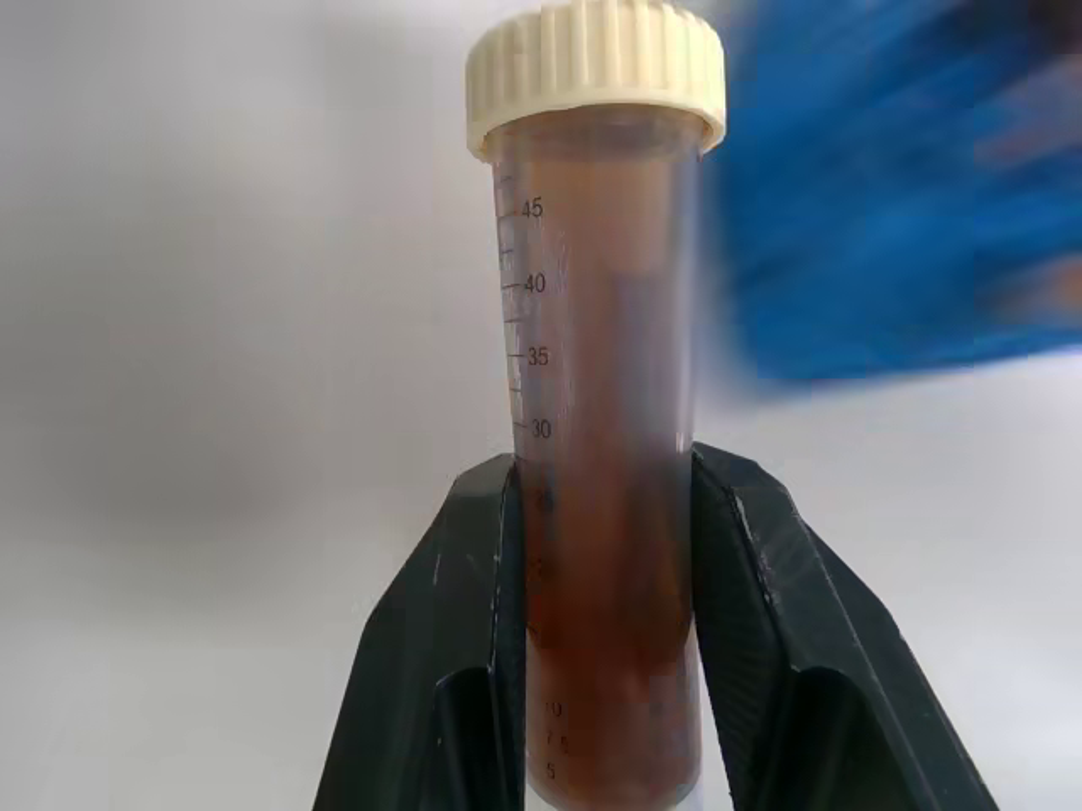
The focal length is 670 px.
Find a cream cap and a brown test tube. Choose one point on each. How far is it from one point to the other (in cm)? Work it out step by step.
Cream cap: at (595, 76), depth ≈ 7.0 cm
Brown test tube: at (602, 424), depth ≈ 7.9 cm
Difference across the image ≈ 3.7 cm
Depth difference = 7.9 - 7.0 = 0.9 cm
Straight-line distance = √(difference across the image² + depth difference²) = √(3.7² + 0.9²) = 3.8 cm
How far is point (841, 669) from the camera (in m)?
0.06
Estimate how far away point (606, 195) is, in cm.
7.5
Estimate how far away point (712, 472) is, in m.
0.08
